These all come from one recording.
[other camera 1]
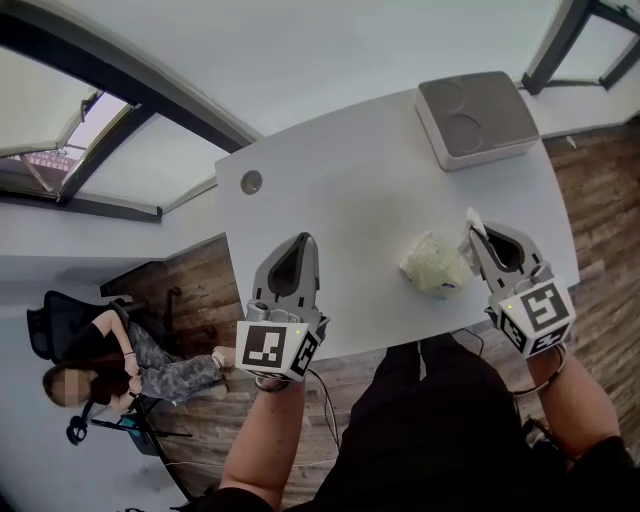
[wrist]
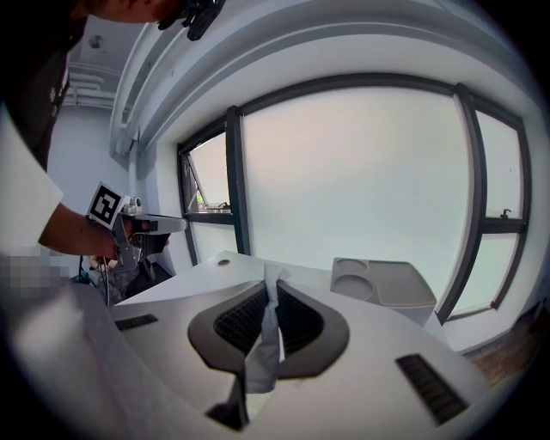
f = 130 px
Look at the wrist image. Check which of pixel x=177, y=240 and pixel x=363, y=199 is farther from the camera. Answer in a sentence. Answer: It would be pixel x=177, y=240.
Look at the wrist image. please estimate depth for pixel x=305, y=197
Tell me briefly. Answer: 832 millimeters from the camera.
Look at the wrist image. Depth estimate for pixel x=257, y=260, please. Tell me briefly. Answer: Roughly 601 millimeters from the viewpoint.
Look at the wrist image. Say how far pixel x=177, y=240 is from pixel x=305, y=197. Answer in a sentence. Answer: It's about 1549 millimeters.
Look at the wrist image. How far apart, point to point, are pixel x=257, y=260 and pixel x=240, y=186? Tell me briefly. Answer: Estimated: 603 millimeters.
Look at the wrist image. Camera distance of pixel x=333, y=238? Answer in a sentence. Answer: It's about 806 millimeters away.
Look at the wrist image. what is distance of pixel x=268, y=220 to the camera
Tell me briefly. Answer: Approximately 995 millimeters.
